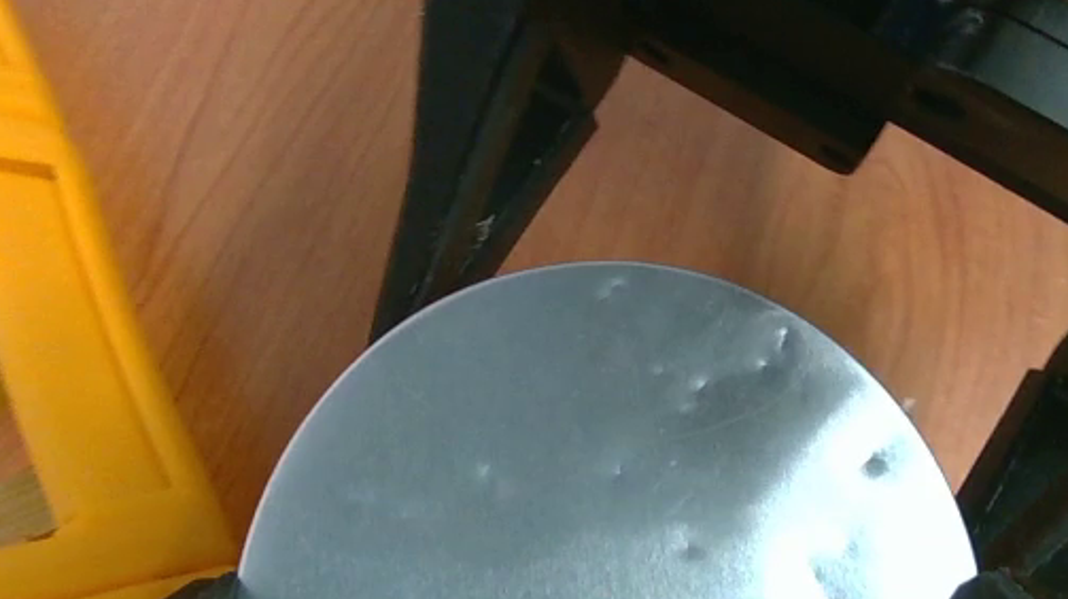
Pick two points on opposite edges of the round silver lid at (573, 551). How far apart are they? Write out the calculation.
Real size ≈ 8.2 cm
Edges: (247, 551), (969, 551)
Size in the image = 969 - 247 = 722 px
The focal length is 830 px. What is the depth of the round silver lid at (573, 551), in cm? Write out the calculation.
Depth = focal length * real size / size in the image = 830 * 8.2 / 722 = 9.4 cm
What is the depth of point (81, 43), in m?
0.25
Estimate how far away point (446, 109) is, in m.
0.12
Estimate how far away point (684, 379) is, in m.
0.10
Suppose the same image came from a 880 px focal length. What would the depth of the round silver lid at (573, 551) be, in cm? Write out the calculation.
Depth = focal length * real size / size in the image = 880 * 8.2 / 722 = 10.0 cm
